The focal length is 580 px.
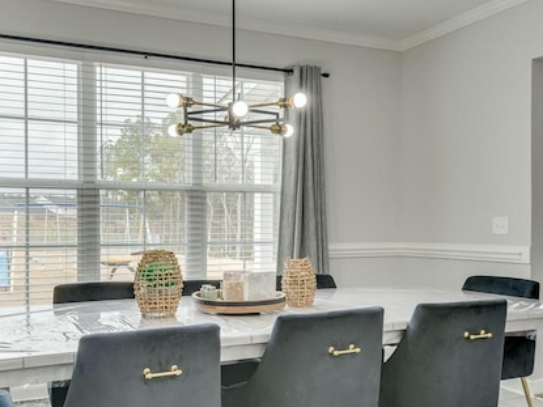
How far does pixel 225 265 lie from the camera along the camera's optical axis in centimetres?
431

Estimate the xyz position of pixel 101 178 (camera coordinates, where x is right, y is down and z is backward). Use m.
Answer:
(-1.15, -0.17, -3.86)

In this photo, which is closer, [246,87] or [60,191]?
[60,191]

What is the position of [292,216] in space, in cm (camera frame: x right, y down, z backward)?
(15, 10, -436)

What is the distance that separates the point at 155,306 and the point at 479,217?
2.87 metres

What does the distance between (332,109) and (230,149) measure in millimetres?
952

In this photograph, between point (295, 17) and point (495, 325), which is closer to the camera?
point (495, 325)

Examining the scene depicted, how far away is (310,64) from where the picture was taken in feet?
15.2

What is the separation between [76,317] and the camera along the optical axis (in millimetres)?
2322

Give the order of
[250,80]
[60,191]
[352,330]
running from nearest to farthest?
1. [352,330]
2. [60,191]
3. [250,80]

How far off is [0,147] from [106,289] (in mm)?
1357

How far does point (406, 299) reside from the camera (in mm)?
2932

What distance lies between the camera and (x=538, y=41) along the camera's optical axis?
3.94 m

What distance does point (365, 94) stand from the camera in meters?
4.90

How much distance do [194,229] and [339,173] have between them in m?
1.31

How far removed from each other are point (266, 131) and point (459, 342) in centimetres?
260

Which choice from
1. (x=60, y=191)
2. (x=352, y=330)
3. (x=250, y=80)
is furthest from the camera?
(x=250, y=80)

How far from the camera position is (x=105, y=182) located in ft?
12.7

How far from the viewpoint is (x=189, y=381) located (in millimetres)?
1718

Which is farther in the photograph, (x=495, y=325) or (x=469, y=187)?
(x=469, y=187)

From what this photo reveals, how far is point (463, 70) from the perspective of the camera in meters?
4.49

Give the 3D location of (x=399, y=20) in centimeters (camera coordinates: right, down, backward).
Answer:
(95, -137, -450)

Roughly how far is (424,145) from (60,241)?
2916 millimetres
